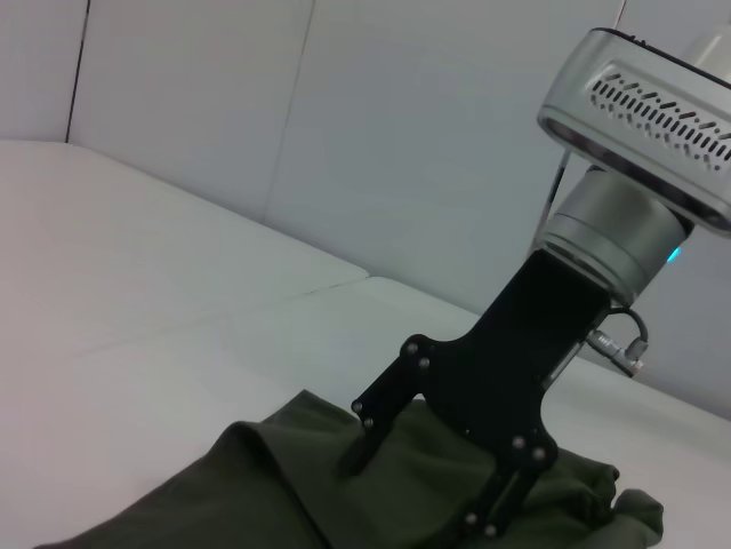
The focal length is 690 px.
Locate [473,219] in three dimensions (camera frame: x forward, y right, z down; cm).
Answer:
(84.4, 14.0, -7.2)

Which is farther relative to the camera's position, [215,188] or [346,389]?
[215,188]

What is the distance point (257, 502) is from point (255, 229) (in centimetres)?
60.1

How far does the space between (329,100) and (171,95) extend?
256 millimetres

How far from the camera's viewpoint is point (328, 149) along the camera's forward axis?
91.3 cm

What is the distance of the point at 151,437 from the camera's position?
0.415 meters

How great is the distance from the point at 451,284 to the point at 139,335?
44.1 cm

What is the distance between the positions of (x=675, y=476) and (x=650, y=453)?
34mm

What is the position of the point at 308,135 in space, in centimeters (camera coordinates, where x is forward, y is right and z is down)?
(92.2, -6.5, -18.9)

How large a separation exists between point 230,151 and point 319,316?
0.385 meters

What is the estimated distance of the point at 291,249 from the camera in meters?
0.897

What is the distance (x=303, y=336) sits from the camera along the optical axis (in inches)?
24.83

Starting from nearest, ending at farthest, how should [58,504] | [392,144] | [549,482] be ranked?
[58,504] → [549,482] → [392,144]

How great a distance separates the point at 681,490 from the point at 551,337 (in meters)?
0.316

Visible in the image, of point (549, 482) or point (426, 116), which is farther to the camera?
point (426, 116)

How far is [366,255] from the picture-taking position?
0.917m

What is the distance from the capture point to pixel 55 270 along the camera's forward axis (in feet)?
2.005

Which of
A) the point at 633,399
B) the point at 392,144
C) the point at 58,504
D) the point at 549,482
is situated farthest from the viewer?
the point at 392,144

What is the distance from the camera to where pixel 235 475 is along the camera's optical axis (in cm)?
39.6

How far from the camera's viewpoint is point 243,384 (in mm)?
511

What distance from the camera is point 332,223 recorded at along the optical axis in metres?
0.931

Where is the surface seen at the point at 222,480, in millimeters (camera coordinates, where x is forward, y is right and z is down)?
(389, -75, 113)

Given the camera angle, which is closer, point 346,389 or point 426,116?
point 346,389
